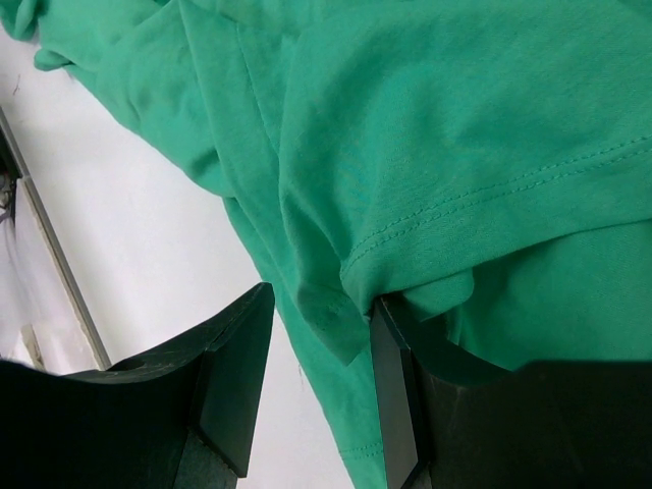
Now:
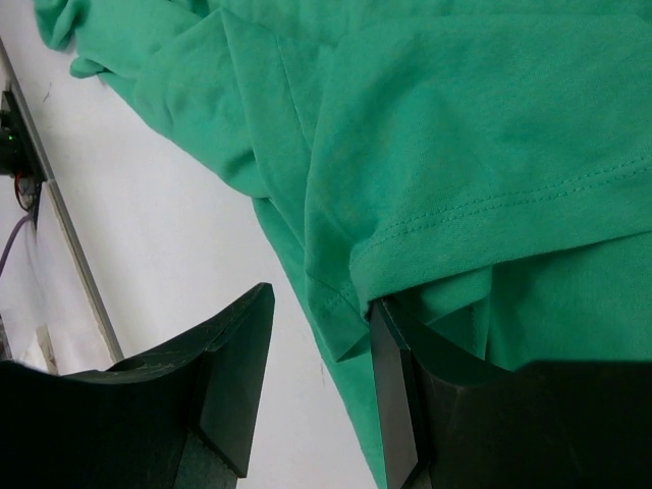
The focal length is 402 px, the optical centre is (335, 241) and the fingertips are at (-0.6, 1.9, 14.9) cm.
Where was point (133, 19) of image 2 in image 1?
[93, 8]
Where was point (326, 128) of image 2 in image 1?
[292, 128]
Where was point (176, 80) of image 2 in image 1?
[137, 74]
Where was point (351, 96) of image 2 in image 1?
[316, 92]
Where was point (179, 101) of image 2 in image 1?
[143, 96]
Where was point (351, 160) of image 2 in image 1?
[322, 161]
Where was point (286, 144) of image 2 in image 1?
[250, 144]
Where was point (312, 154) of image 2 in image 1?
[279, 155]
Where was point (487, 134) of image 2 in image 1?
[459, 124]
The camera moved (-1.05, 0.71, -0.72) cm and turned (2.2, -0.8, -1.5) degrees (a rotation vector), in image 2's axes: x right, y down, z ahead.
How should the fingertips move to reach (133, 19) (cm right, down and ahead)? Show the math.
Match in image 1: (93, 8)
Lens distortion: small
With the camera's turn undone = (93, 8) rotated by (-2.2, 0.8, 1.5) degrees = (111, 24)
Disparity in x = 111 - 133 = -22 px
Pixels from centre = 111 - 335 = -224 px
Depth = (focal length × move right - pixels from centre × move ahead) / disparity = (402 × (-1.05) - (-224) × (-0.72)) / (-22) = (-422.1 - 161.28) / (-22) = -583.38 / (-22) = 26.5 cm
Right of the camera ≈ -13.5 cm
Down from the camera ≈ -14.9 cm
Offset = (right, down, depth) - fingertips = (-13.5, -14.9, 26.5) - (-0.6, 1.9, 14.9) = (-12.9, -16.8, 11.6) cm
Between the fingers? no
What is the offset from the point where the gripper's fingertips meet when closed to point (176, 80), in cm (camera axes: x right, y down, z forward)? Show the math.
Match in image 1: (137, 74)
Lens distortion: small
With the camera's turn undone = (137, 74) rotated by (-2.2, 0.8, 1.5) degrees = (151, 88)
Disparity in x = 151 - 176 = -25 px
Pixels from centre = 151 - 335 = -184 px
Depth = (focal length × move right - pixels from centre × move ahead) / disparity = (402 × (-1.05) - (-184) × (-0.72)) / (-25) = (-422.1 - 132.48) / (-25) = -554.58 / (-25) = 22.2 cm
Right of the camera ≈ -8.9 cm
Down from the camera ≈ -9.0 cm
Offset = (right, down, depth) - fingertips = (-8.9, -9.0, 22.2) - (-0.6, 1.9, 14.9) = (-8.3, -10.9, 7.3) cm
Between the fingers? no
